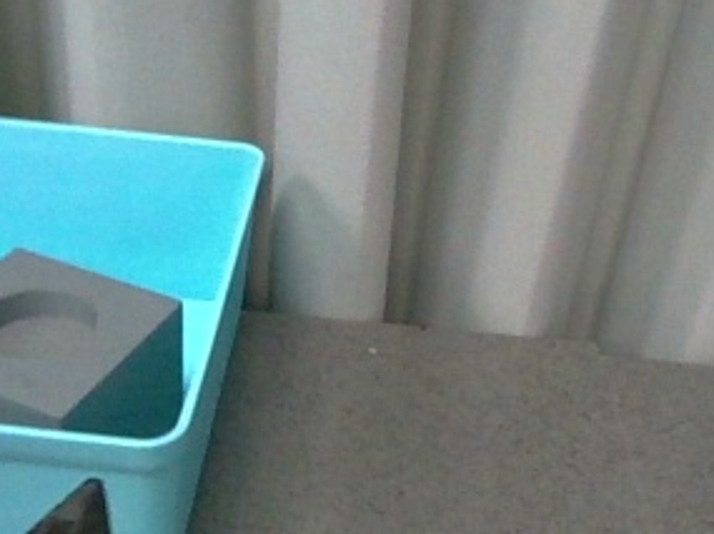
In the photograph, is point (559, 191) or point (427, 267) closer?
point (559, 191)

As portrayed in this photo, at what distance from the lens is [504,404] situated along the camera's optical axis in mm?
533

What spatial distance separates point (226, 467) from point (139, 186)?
0.17 metres

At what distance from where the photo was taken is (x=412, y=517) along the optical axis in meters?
0.45

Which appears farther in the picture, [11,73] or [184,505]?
[11,73]

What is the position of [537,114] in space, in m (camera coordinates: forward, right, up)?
(0.526, 0.094, 0.080)

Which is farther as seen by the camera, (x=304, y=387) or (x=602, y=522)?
(x=304, y=387)

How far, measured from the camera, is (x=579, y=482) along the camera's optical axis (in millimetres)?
485

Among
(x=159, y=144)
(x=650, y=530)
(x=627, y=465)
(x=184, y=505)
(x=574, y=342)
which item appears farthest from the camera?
(x=574, y=342)

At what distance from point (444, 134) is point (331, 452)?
0.627 ft

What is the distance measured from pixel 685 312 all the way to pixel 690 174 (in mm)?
83

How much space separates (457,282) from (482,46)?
0.476ft

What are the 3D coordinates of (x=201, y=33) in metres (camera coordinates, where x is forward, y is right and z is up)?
(0.527, -0.082, 0.123)

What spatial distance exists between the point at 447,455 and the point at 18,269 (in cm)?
22.3

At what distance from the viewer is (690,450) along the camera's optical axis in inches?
20.21

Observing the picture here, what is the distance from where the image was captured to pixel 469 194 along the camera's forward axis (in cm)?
57.5

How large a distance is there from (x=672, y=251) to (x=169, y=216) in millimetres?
293

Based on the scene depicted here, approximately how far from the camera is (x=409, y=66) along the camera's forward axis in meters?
0.52

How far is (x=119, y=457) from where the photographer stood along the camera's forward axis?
1.096 feet

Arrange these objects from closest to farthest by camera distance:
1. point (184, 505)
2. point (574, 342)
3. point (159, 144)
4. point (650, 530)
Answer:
point (184, 505) → point (650, 530) → point (159, 144) → point (574, 342)

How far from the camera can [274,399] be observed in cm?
52.1

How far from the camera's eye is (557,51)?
0.51 meters

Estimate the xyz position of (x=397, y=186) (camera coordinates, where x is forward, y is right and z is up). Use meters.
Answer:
(0.557, 0.022, 0.044)
